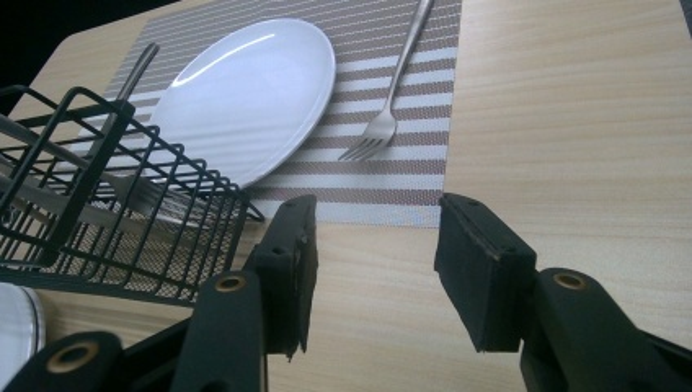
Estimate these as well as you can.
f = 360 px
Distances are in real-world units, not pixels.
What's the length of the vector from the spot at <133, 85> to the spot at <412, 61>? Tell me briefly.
The distance is about 348 mm.

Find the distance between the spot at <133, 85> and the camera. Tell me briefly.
Its depth is about 432 mm.

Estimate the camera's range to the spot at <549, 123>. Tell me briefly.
About 219 mm from the camera.

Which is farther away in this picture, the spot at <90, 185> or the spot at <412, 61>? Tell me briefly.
The farther one is the spot at <412, 61>.

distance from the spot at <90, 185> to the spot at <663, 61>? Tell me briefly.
Approximately 313 mm.

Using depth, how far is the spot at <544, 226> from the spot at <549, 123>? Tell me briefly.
69 mm

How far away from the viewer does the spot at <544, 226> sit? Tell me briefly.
Depth: 193 mm.

